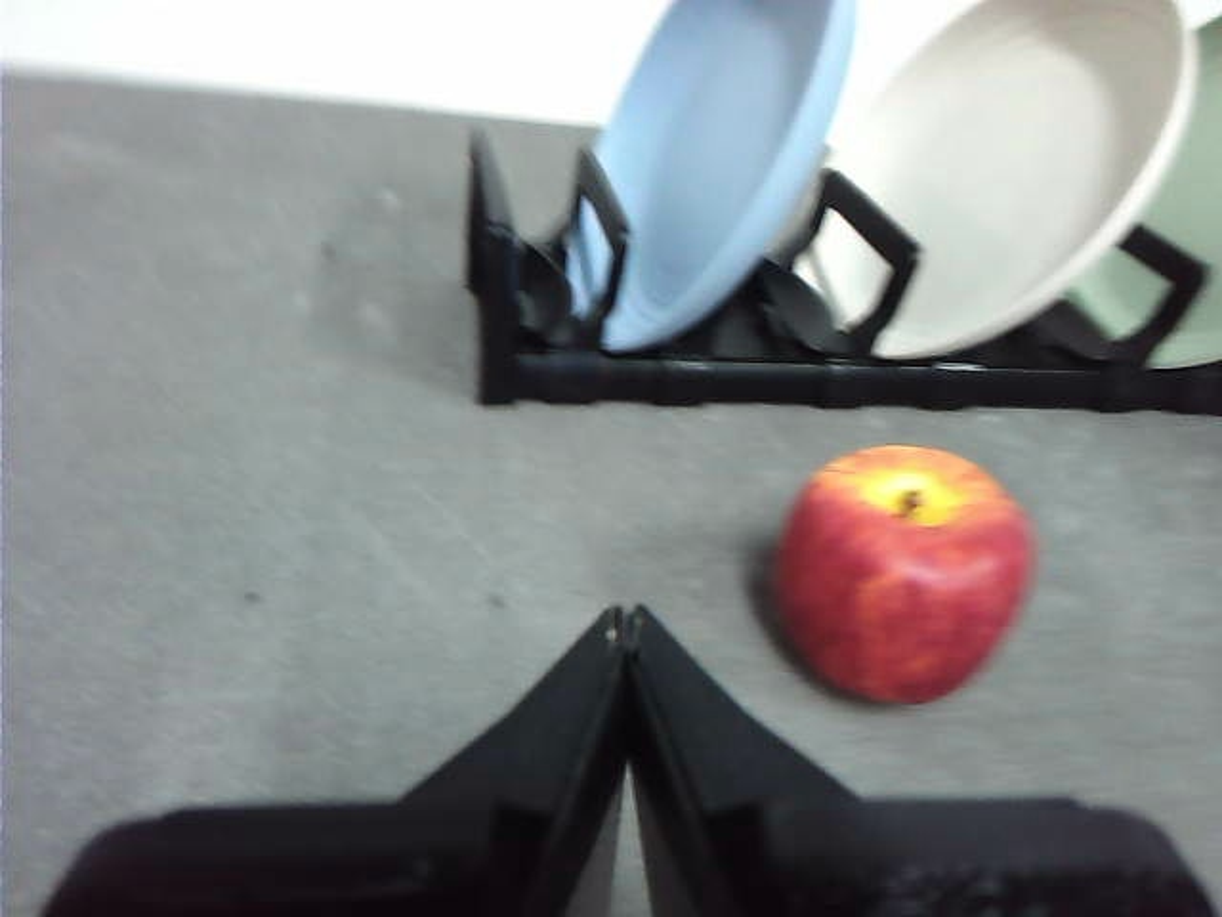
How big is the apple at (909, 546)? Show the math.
Physical size ≈ 7.7 cm
Edges: (861, 694), (941, 451)
Apparent size = sqrt((941 - 861)^2 + (694 - 451)^2) = 256 px
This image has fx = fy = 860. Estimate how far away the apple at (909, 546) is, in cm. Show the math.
Distance from the camera = focal length * physical size / apparent size = 860 * 7.7 / 256 = 25.9 cm
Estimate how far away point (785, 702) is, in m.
0.27
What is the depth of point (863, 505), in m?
0.25
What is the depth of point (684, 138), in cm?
42.8
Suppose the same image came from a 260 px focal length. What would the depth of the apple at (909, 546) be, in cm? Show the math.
Distance from the camera = focal length * physical size / apparent size = 260 * 7.7 / 256 = 7.8 cm
